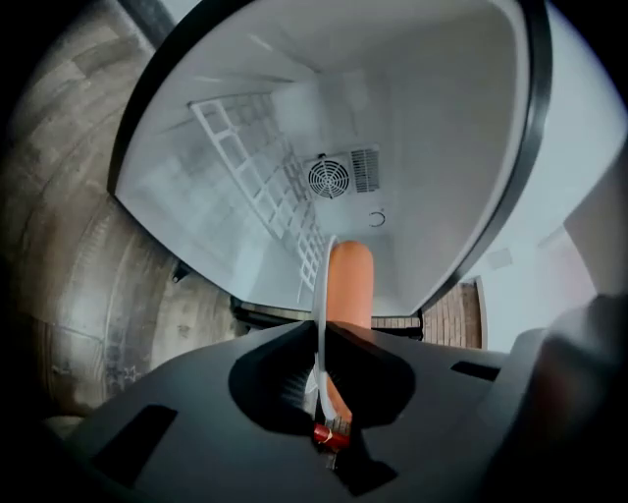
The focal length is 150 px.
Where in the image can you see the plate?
(321, 286)

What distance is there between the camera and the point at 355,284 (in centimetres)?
12.0

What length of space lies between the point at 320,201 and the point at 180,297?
0.376 m

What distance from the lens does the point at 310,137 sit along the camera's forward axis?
220mm

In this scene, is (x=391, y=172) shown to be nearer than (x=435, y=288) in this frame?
No

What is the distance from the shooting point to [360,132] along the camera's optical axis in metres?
0.201

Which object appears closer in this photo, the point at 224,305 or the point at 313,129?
the point at 313,129

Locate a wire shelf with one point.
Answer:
(257, 188)

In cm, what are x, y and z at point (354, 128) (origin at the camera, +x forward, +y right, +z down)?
(19.8, 6.4, -20.0)

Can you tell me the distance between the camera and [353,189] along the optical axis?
0.946ft

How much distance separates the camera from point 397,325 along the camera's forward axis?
256 mm

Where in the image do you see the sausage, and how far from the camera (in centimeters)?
(350, 286), 11.9 centimeters

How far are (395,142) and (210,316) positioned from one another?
1.786 feet

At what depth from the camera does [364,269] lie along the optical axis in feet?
0.407

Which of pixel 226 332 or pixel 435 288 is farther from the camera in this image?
pixel 226 332

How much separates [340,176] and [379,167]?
7.6 centimetres

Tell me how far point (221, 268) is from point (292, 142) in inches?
11.44

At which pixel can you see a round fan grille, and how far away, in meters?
[329,180], 0.278 meters

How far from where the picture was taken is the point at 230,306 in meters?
0.374

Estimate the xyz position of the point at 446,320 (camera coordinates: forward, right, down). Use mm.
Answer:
(942, 1111, 593)

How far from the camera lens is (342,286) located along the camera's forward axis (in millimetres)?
119
